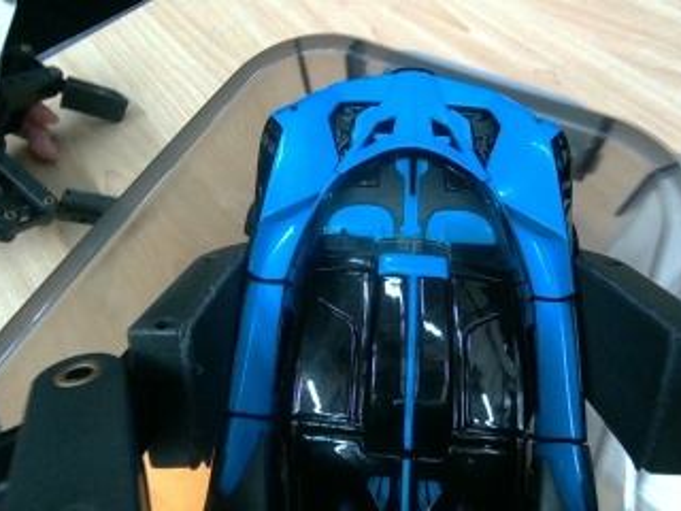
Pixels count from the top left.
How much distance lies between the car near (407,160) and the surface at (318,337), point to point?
1.5 inches
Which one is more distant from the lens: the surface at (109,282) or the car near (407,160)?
the surface at (109,282)
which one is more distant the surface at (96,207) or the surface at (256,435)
the surface at (96,207)
